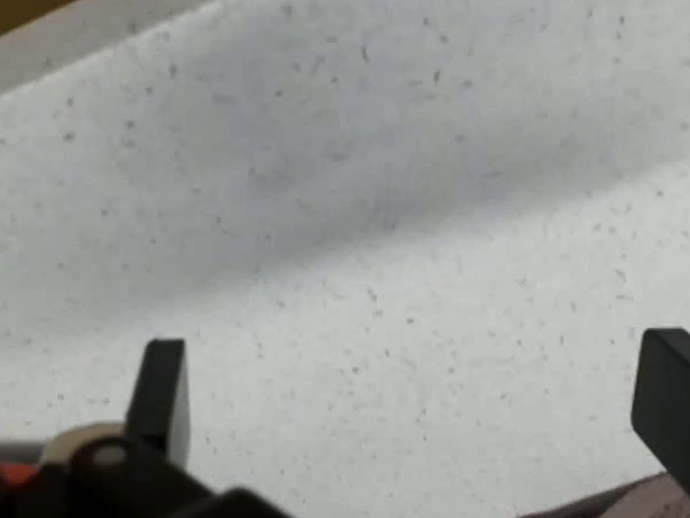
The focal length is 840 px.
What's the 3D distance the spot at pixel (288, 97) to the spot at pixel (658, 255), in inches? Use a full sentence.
The vector from the spot at pixel (288, 97) to the spot at pixel (658, 255) has a length of 5.0 in.
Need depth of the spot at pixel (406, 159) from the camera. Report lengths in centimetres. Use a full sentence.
In camera coordinates, the spot at pixel (406, 159) has a depth of 22.8 cm.
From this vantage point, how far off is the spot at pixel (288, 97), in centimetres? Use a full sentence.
The camera sees the spot at pixel (288, 97) at a depth of 21.1 cm.
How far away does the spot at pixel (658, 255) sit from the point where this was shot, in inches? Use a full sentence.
In camera coordinates, the spot at pixel (658, 255) has a depth of 10.4 in.
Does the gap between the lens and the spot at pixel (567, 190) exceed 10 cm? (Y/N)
Y.
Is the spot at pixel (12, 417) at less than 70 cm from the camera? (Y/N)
Y.
